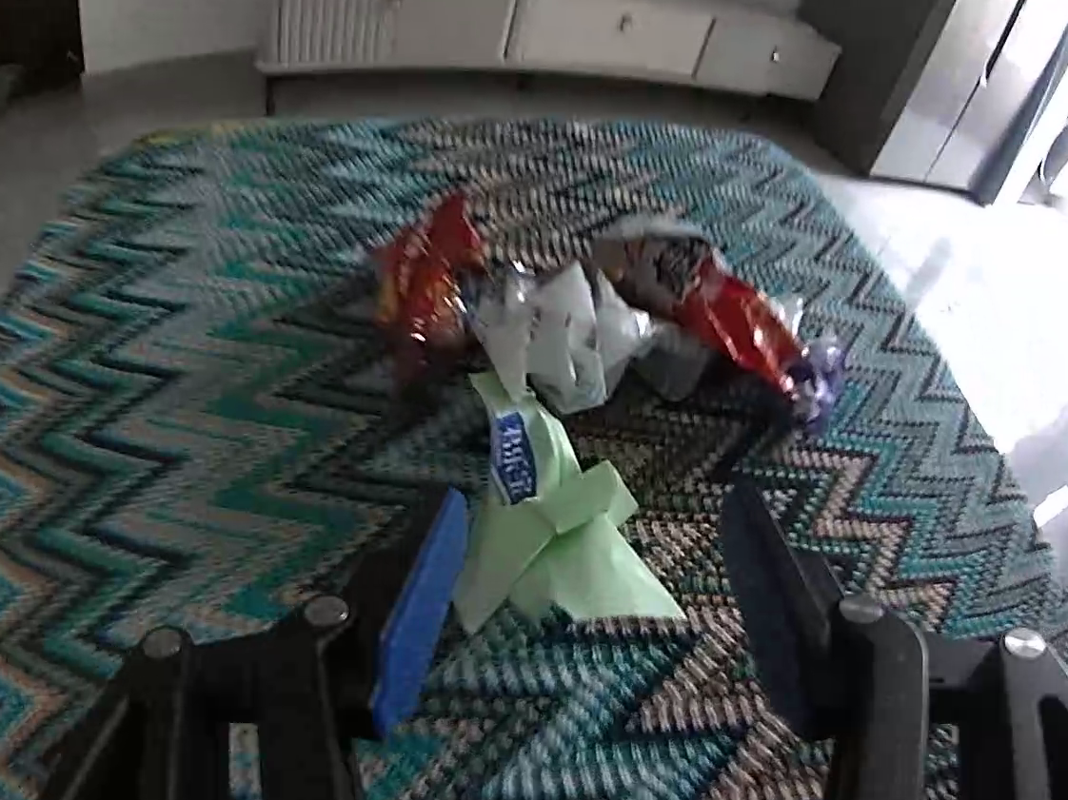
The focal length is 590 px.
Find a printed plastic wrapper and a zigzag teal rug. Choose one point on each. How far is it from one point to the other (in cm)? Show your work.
Printed plastic wrapper: pixel (424, 263), depth ≈ 22.1 cm
Zigzag teal rug: pixel (175, 431), depth ≈ 18.9 cm
Gap in the image plane ≈ 12.1 cm
Depth gap = 22.1 − 18.9 = 3.2 cm
Straight-line distance = √(gap in the image plane² + depth gap²) = √(12.1² + 3.2²) = 12.5 cm
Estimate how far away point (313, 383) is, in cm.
22.4
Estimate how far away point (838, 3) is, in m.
1.71
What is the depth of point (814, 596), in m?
0.08
